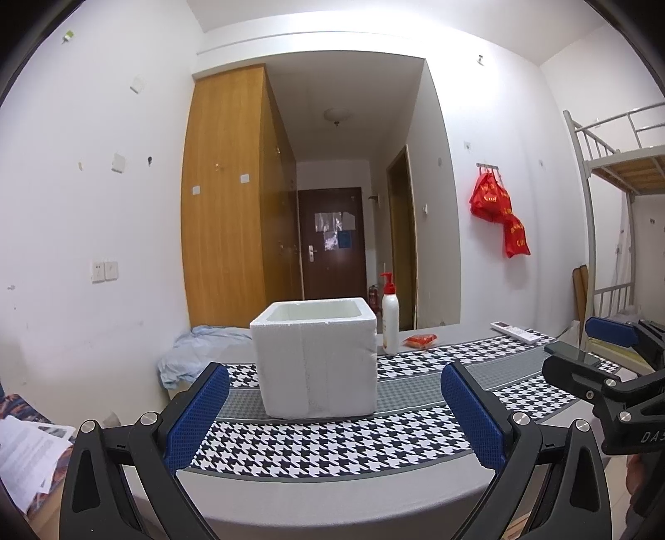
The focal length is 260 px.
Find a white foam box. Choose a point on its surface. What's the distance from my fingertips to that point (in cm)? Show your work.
Where the fingertips would meet: at (334, 355), depth ≈ 13.1 cm
White foam box: at (316, 359), depth ≈ 34.8 cm
Ahead = object depth - fingertip depth = 34.8 - 13.1 = 21.7 cm
Right of the fingertips ≈ -2.5 cm
Down from the fingertips ≈ 6.4 cm
Straight-line distance = √(ahead² + right² + down²) = √(21.7² + (-2.5)² + 6.4²) = 22.8 cm
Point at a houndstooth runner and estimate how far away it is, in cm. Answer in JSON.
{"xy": [333, 440], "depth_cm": 31.1}
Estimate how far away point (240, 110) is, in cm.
139.4
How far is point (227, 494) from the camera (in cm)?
20.1
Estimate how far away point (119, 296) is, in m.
0.88
